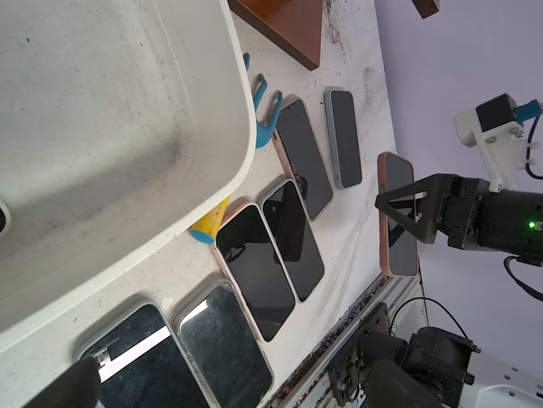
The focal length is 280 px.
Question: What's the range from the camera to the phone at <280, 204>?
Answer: 36.2 centimetres

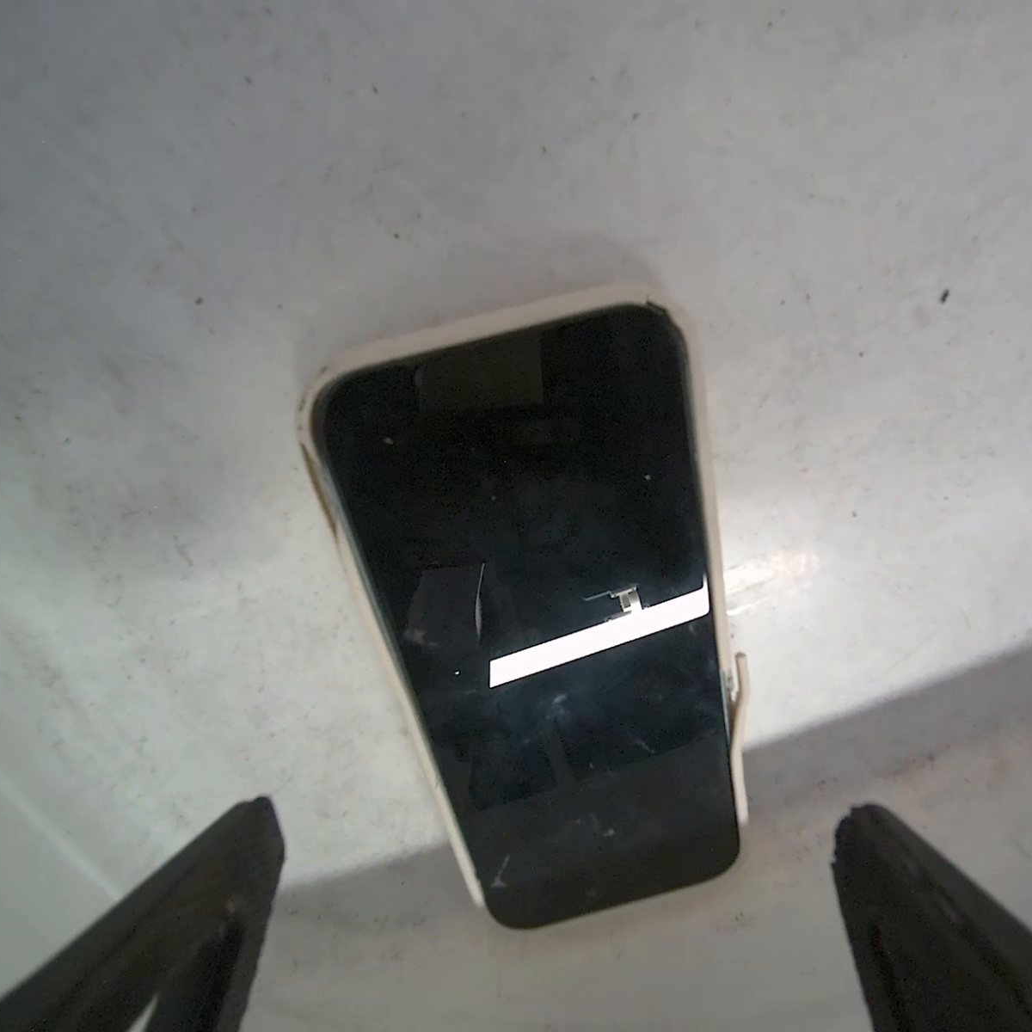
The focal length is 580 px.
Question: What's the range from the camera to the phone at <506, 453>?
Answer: 12.0 centimetres

